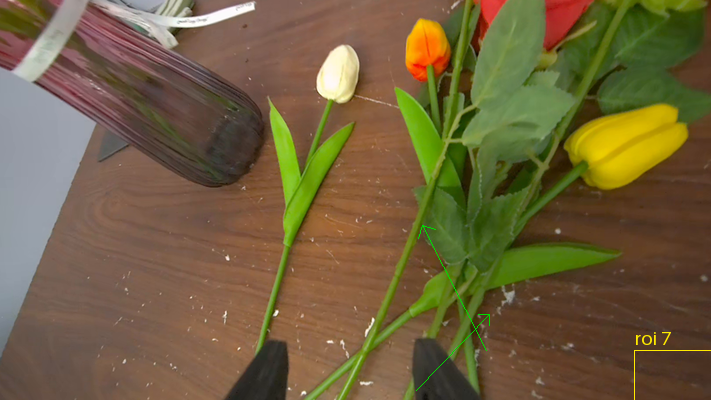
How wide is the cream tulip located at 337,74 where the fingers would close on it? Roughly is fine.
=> About 34 millimetres, judging by the image.
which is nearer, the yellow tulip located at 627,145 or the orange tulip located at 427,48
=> I'd say the yellow tulip.
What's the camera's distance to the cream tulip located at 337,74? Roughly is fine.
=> The camera is 257 millimetres from the cream tulip located at 337,74.
